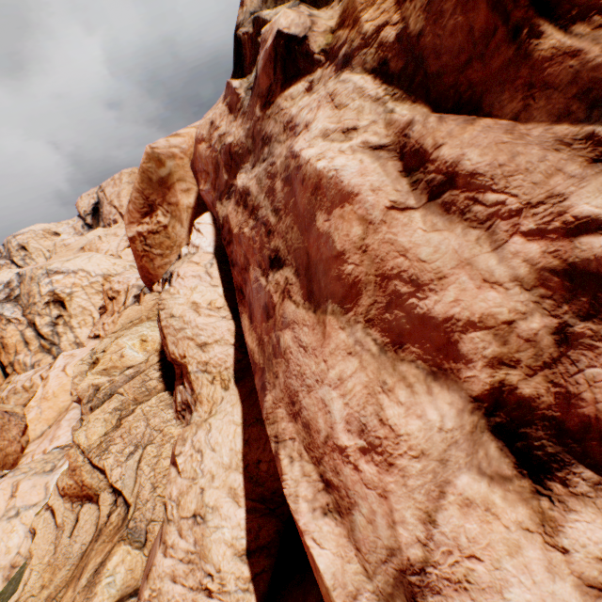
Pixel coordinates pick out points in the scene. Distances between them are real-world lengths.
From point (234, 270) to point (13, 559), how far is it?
9118mm

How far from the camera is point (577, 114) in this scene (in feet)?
4.53

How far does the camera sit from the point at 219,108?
463 centimetres

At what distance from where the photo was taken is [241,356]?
156 inches

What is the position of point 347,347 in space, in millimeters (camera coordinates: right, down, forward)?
(294, 294, 1898)

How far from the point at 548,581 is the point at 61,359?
33.8m

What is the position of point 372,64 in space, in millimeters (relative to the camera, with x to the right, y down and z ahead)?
(520, -1732, 2203)

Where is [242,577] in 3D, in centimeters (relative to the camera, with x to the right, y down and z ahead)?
(-58, 271, 296)

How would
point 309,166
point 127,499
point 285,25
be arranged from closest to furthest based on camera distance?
point 309,166
point 285,25
point 127,499

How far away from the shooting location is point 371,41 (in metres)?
2.20

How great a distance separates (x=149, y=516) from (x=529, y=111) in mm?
5531

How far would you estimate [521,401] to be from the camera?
1351 millimetres

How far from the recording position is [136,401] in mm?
4910

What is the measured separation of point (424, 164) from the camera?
5.53ft

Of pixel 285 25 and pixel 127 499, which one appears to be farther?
pixel 127 499

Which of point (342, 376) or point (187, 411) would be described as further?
point (187, 411)

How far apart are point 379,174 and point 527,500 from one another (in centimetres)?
175

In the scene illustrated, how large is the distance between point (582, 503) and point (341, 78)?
2.90 metres

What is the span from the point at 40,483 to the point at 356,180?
11.1 metres

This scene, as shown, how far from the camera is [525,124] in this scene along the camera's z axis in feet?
5.02

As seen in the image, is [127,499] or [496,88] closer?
[496,88]

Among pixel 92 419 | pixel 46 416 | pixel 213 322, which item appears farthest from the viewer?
pixel 46 416

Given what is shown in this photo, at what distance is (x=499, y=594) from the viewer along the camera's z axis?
1.20 meters
